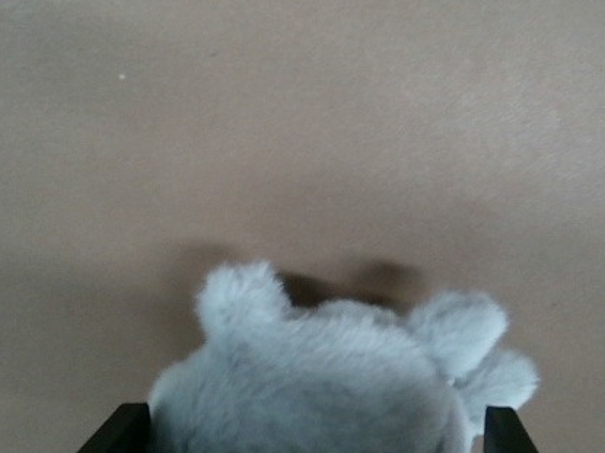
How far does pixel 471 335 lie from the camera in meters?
0.150

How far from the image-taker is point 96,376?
0.181 metres

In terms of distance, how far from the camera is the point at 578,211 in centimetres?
18.4

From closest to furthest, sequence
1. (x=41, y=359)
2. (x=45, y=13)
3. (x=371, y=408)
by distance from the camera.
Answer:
(x=371, y=408)
(x=45, y=13)
(x=41, y=359)

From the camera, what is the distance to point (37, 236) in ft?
0.555

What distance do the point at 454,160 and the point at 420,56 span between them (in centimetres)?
3.4

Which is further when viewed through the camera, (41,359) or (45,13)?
(41,359)

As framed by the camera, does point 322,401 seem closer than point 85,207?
Yes

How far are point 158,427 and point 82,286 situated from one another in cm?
5.1

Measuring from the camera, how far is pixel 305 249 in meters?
0.177

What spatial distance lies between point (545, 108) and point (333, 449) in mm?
122

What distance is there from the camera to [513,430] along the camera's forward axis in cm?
13.1

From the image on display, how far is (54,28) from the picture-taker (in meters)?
0.157

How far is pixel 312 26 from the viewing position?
0.162 m

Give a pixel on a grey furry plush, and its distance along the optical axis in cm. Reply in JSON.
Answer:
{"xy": [312, 436], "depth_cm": 13.3}

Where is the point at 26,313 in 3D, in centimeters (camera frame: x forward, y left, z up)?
(17.4, 8.1, -2.6)

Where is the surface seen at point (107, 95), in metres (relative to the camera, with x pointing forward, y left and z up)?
(0.162, 0.054, 0.036)

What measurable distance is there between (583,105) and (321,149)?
8.7 centimetres
